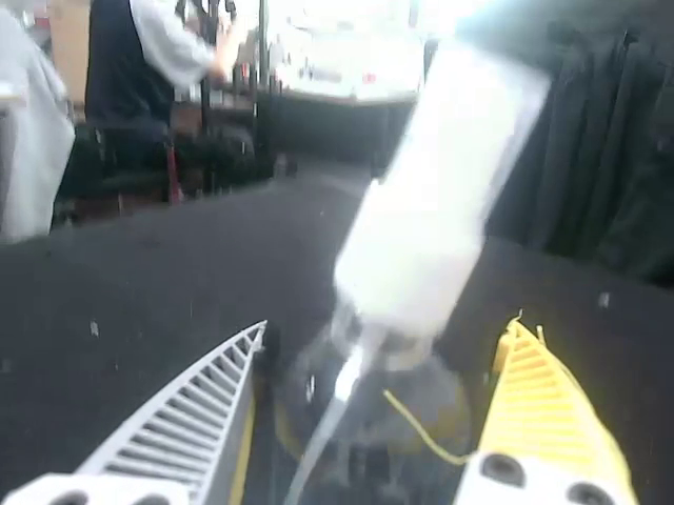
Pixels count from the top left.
Estimate how far from the lens the surface at <106, 376> is. Report lengths in cm.

23.6 cm.

Depth-wise, how much farther is the surface at <586, 385> than the surface at <150, 442>? Report lengths in cm.

18.1 cm.

Seen from the camera, which is farther off, the surface at <147, 248> or the surface at <606, 85>?

The surface at <606, 85>.

